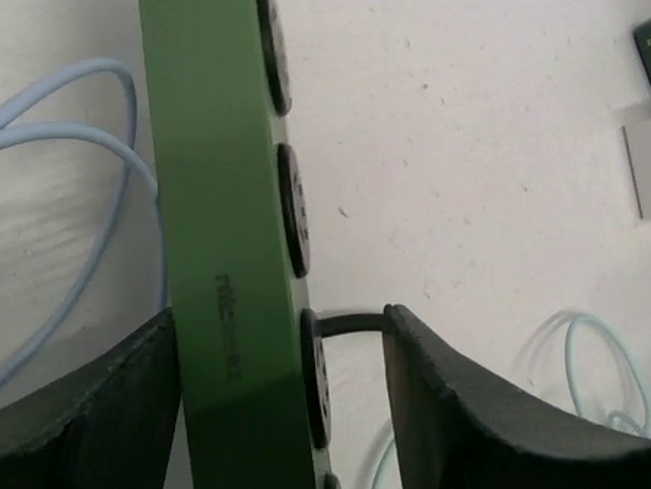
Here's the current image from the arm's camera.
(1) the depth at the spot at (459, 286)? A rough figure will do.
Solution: It's 25 cm away.
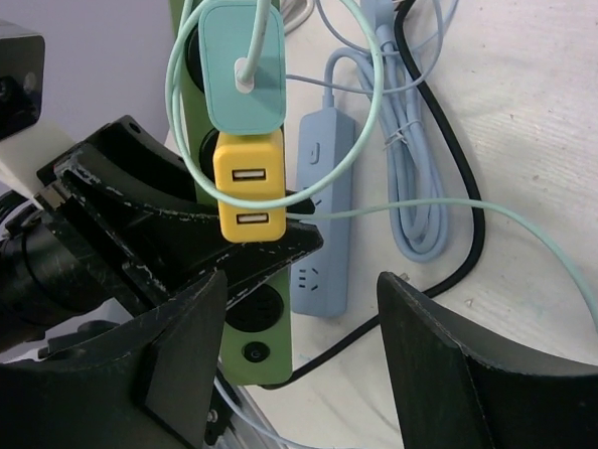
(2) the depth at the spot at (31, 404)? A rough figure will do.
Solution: It's 5 cm away.
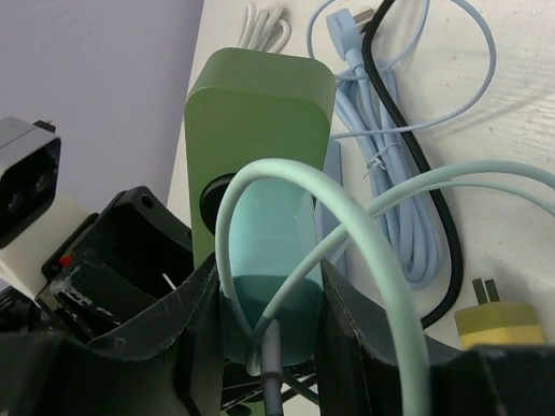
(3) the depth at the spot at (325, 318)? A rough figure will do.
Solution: It's 11 cm away.
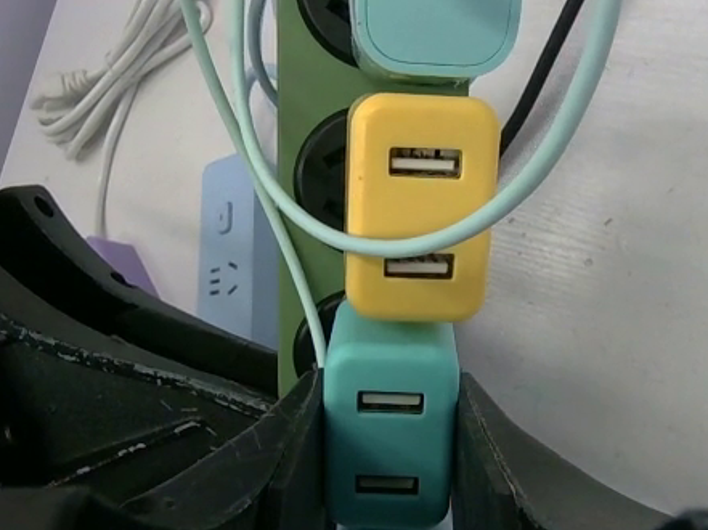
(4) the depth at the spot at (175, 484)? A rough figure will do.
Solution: It's 8 cm away.
